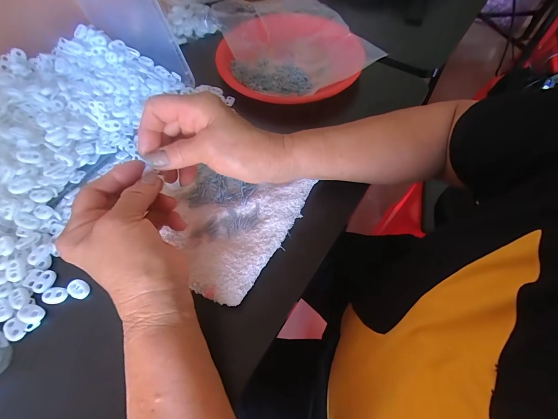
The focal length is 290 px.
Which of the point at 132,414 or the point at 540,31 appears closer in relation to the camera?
the point at 132,414

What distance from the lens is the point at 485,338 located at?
17.8 centimetres

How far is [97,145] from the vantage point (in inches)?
14.65

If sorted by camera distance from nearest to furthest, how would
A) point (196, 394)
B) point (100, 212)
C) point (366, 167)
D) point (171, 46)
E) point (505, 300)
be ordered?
point (505, 300) < point (196, 394) < point (100, 212) < point (366, 167) < point (171, 46)

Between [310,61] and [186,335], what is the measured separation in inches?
17.38

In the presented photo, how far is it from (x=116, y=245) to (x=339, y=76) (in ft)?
1.28

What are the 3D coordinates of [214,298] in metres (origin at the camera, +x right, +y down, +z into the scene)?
(-0.060, 0.083, 0.276)

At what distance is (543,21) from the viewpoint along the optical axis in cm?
137.2

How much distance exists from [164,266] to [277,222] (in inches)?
4.87

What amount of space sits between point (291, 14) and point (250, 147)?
38.7 cm

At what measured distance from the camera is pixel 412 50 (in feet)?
1.86

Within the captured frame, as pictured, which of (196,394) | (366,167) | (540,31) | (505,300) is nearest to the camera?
(505,300)

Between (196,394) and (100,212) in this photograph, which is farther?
(100,212)

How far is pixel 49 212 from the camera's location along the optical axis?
33.2cm

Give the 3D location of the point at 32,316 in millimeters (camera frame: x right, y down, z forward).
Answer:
(-229, 100, 285)

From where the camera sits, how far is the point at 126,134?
38.3cm

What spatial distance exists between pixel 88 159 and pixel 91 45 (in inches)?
6.77

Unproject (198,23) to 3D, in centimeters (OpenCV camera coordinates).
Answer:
(-14.3, -33.7, 51.8)

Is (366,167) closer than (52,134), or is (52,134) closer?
(366,167)

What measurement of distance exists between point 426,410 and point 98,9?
57.4 centimetres

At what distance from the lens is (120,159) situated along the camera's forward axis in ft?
1.22

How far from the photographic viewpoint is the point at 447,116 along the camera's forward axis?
31.1 centimetres

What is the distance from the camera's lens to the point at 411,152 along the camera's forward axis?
11.62 inches
